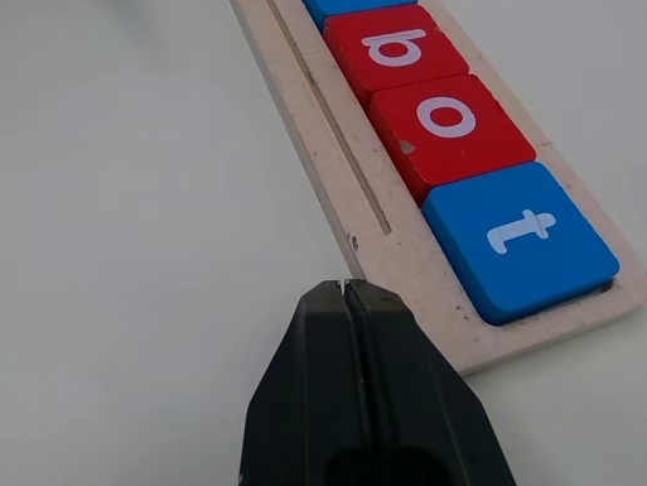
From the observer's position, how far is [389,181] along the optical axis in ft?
0.386

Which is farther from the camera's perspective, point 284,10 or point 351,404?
point 284,10

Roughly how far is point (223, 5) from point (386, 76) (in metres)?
0.068

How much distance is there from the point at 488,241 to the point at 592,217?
30mm

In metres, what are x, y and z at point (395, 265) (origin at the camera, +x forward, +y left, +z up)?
(0.105, -0.015, -0.005)

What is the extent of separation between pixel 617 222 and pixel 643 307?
23 mm

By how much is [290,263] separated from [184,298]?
0.082 feet

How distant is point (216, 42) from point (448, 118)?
7.5 cm

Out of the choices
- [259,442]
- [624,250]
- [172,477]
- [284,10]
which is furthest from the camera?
[284,10]

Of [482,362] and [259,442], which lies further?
[482,362]

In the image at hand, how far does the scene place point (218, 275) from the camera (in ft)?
0.361

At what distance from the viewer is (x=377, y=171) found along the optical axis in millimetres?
119

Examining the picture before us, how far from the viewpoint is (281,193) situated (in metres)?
0.124

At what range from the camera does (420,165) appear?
11.4 centimetres

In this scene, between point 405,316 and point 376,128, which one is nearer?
point 405,316

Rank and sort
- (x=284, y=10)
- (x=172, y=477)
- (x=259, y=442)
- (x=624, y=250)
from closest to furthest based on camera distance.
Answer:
(x=259, y=442)
(x=172, y=477)
(x=624, y=250)
(x=284, y=10)

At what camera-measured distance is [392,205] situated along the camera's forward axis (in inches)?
4.51

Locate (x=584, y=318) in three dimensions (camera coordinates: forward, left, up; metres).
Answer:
(0.105, -0.054, -0.016)

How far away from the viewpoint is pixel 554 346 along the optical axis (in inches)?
4.20

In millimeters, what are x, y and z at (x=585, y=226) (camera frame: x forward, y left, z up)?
(109, -56, 3)

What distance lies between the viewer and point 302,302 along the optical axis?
9.0cm

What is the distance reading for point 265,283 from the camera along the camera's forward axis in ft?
0.363
